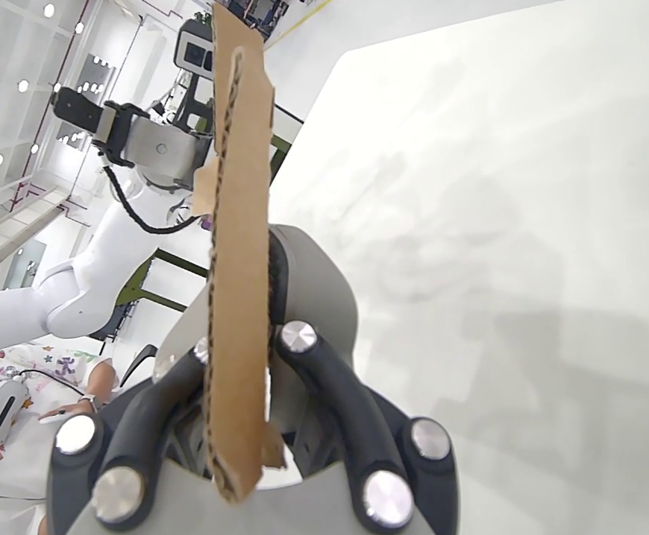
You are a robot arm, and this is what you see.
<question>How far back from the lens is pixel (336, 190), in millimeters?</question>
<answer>467 mm</answer>
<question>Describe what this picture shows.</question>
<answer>A robot gripper holds a piece of brown cardboard beside a white table, with another robot arm and part of a person in patterned clothing visible on the left.</answer>
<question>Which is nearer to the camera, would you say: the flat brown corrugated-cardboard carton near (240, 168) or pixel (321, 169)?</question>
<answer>the flat brown corrugated-cardboard carton near (240, 168)</answer>
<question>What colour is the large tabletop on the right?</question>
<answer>The tabletop is white.</answer>
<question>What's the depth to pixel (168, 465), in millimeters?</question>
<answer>63 mm</answer>
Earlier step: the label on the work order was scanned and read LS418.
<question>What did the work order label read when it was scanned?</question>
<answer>The work order label read LS418.</answer>
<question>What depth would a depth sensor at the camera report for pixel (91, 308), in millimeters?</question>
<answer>514 mm</answer>
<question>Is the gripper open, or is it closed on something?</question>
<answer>The gripper is closed on a piece of cardboard.</answer>
